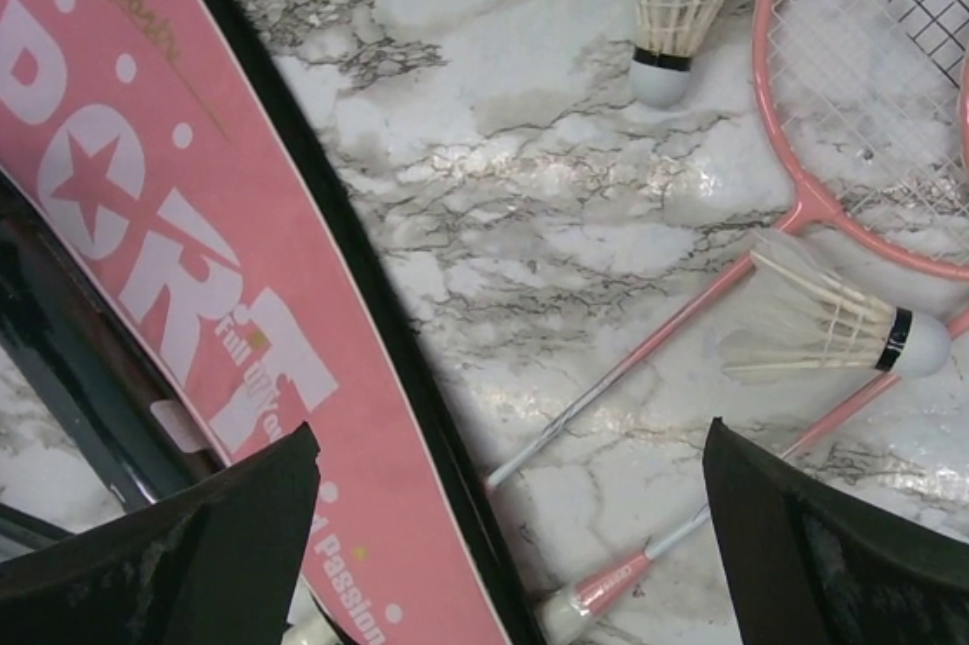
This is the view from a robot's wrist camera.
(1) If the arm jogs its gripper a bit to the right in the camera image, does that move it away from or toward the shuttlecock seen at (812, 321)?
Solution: toward
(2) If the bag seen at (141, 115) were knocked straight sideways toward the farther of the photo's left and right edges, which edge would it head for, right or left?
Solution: right
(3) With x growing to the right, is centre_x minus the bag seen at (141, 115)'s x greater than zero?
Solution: yes
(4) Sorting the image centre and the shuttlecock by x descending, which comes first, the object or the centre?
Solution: the object
